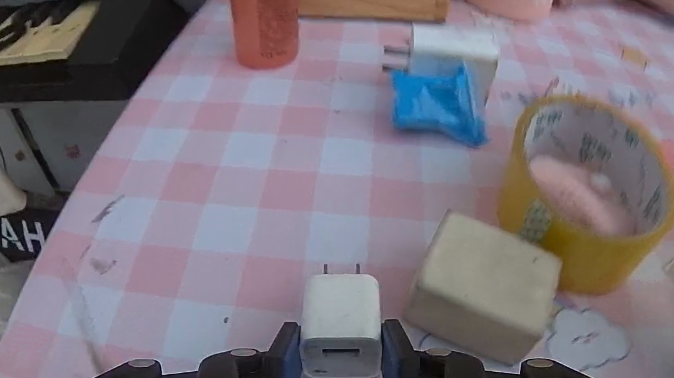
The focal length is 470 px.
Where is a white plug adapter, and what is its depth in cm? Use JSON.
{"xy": [453, 47], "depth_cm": 24.3}
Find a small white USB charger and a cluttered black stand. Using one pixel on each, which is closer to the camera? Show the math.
Small white USB charger: at (342, 327), depth: about 13.3 cm
Cluttered black stand: at (50, 51), depth: about 28.6 cm
Compare the depths: 13.3 < 28.6
Answer: small white USB charger
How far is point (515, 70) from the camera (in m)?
0.306
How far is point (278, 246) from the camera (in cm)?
20.6
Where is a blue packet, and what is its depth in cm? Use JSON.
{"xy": [438, 104], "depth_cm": 24.1}
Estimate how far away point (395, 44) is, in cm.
31.6
